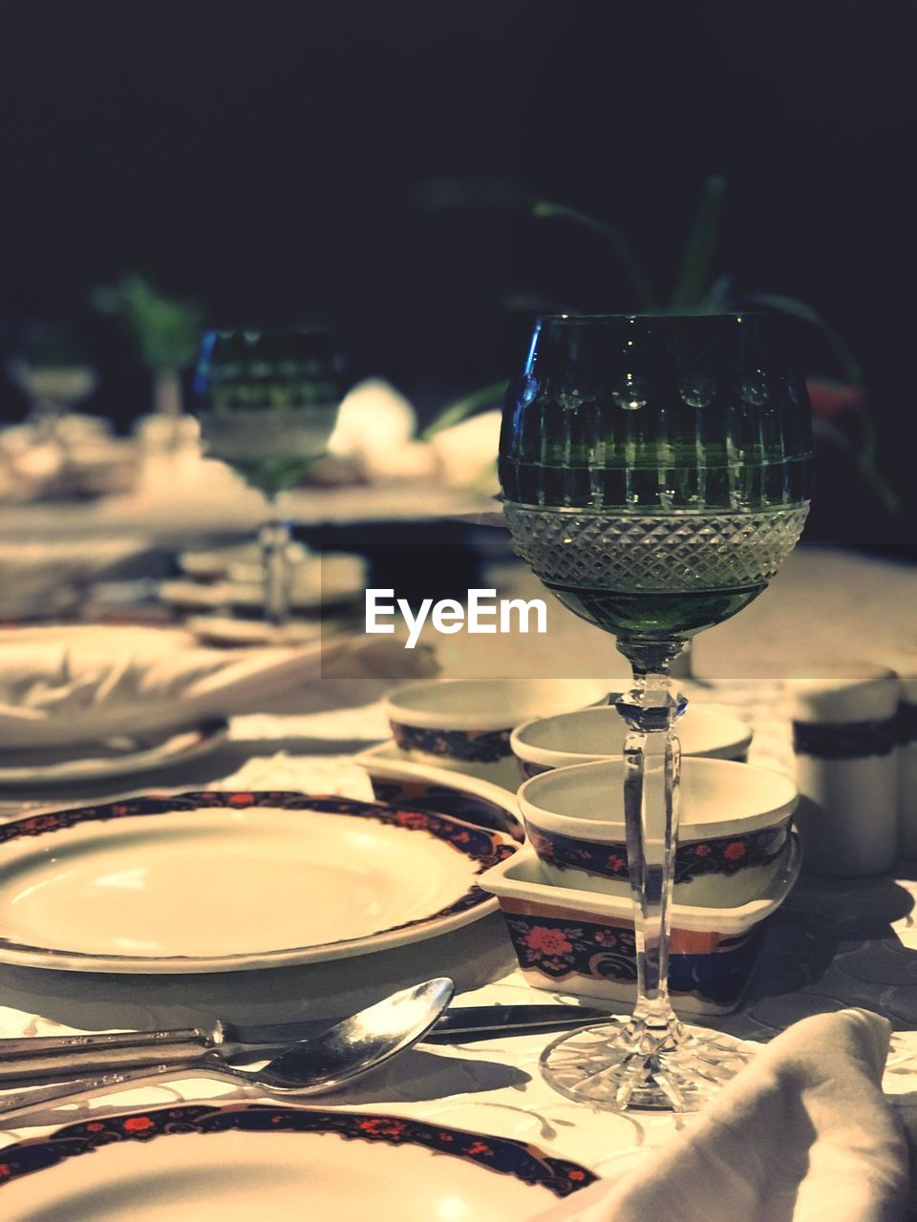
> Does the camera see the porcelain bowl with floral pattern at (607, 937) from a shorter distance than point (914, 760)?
yes
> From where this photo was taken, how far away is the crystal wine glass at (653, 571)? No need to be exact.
64 centimeters
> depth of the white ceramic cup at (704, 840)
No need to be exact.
70 centimeters
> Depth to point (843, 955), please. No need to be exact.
74 centimeters
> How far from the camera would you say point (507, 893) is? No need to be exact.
71 centimeters
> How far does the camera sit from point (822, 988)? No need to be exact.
72 centimeters
